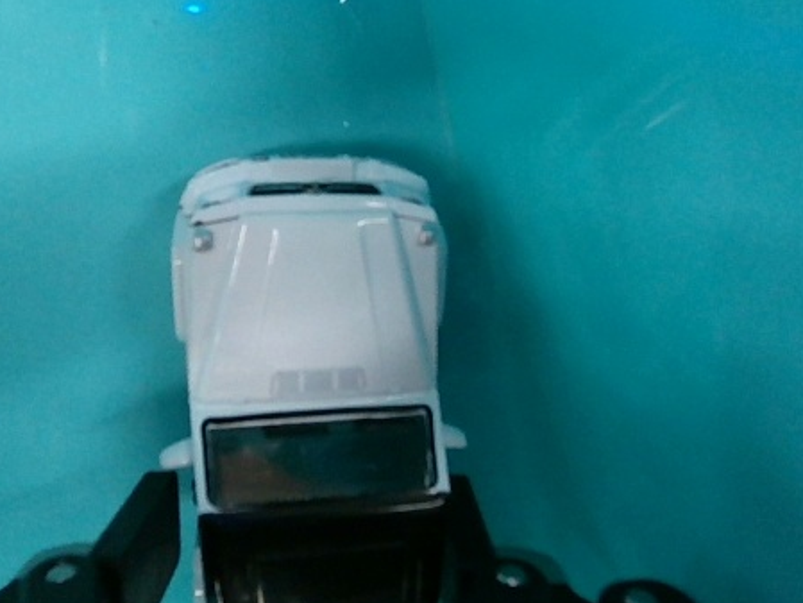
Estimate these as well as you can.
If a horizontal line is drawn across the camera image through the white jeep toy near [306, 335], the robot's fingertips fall below it.
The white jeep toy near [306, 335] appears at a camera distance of 12 centimeters.
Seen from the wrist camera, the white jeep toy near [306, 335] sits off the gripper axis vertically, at 5 centimeters up.
